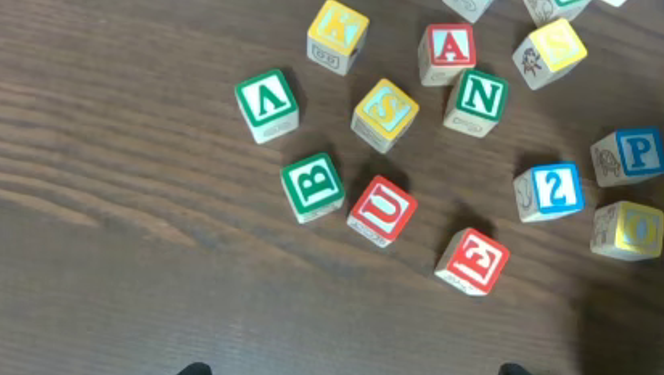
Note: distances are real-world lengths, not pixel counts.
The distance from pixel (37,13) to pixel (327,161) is 0.222 meters.
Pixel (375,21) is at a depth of 0.368 meters.
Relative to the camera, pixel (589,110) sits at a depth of 0.361 meters.
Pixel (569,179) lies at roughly 0.316 meters from the camera.
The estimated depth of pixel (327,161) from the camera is 0.311 meters.
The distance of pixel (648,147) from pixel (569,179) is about 0.059 meters.
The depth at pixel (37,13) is 0.355 meters.
